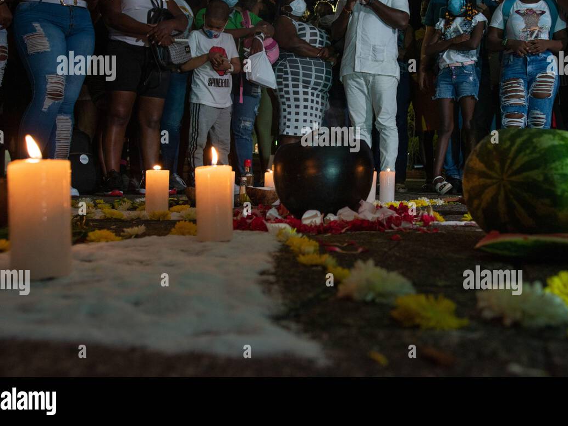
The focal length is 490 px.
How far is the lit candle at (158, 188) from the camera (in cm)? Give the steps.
Edges: (157, 168), (157, 214)
Physical size ≈ 29.1 cm
Apparent size = 214 - 168 = 46 px
Depth = focal length × physical size / apparent size = 490 × 29.1 / 46 = 310.0 cm
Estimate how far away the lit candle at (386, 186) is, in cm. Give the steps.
Edges: (387, 169), (386, 202)
Physical size ≈ 24.4 cm
Apparent size = √((387 - 386)² + (202 - 169)²) = 33 px
Depth = focal length × physical size / apparent size = 490 × 24.4 / 33 = 362.3 cm
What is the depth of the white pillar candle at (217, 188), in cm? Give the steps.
Edges: (214, 147), (214, 241)
Physical size ≈ 39.3 cm
Apparent size = 241 - 147 = 94 px
Depth = focal length × physical size / apparent size = 490 × 39.3 / 94 = 204.9 cm
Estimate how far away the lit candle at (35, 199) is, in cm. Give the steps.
Edges: (30, 135), (33, 280)
Physical size ≈ 39.8 cm
Apparent size = √((33 - 30)² + (280 - 135)²) = 145 px
Depth = focal length × physical size / apparent size = 490 × 39.8 / 145 = 134.5 cm
